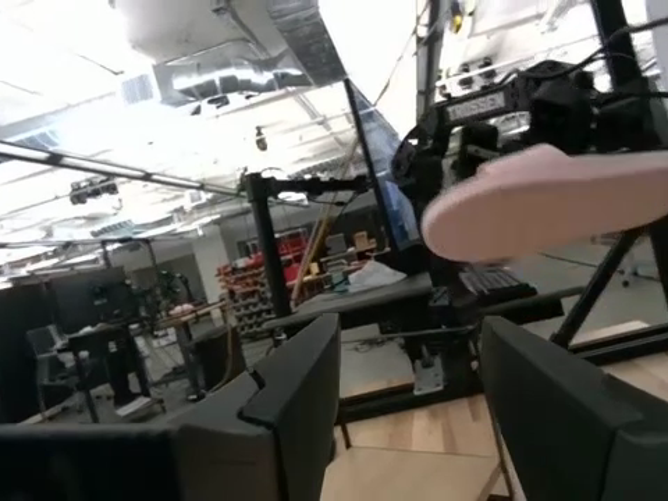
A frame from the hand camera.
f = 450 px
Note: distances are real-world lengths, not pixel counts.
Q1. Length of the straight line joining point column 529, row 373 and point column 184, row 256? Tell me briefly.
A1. About 522.4 cm, straight-line.

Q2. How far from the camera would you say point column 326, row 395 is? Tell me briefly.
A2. Looks like 8.4 cm.

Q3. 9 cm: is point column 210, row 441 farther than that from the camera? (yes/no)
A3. no

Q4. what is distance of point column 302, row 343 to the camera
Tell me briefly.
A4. Approximately 8.7 cm.

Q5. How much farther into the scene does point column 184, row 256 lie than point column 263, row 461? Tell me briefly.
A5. by 498.3 cm

